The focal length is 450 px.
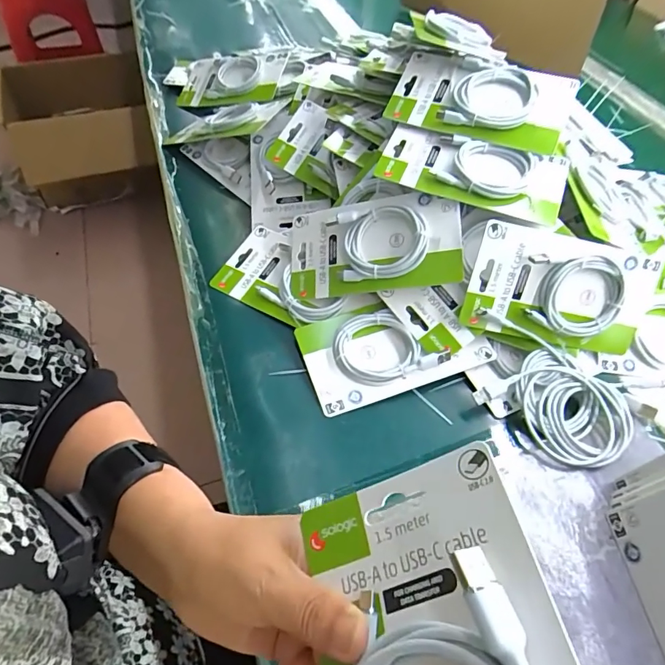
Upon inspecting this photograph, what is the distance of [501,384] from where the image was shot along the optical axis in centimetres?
42.1

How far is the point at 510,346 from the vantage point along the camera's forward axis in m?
0.458

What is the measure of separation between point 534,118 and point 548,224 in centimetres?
11.5

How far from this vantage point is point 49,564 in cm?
21.1

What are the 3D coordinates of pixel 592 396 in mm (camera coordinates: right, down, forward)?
(247, 61, 430)

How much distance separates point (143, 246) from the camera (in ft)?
5.544

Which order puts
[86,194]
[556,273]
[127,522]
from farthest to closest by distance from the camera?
[86,194] → [556,273] → [127,522]

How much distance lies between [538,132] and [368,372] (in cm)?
29.6

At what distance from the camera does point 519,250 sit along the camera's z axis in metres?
0.414

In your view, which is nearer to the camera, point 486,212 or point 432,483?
point 432,483

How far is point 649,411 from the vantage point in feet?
1.406

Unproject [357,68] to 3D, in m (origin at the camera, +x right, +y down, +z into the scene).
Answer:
(0.033, -0.339, 0.582)

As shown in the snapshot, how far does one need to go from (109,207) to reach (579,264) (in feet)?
5.414

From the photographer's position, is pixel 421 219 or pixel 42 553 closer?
pixel 42 553

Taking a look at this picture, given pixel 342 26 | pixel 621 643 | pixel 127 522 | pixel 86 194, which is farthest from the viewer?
pixel 86 194

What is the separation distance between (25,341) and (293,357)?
0.227m

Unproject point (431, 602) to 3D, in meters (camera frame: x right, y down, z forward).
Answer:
(0.039, 0.107, 0.180)

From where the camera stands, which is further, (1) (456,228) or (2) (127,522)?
(1) (456,228)

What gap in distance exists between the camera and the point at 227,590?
205 mm

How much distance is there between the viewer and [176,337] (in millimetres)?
1772

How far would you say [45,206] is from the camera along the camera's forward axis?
5.275 ft

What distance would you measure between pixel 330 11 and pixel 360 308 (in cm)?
112.7

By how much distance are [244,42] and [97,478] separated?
1.058 meters
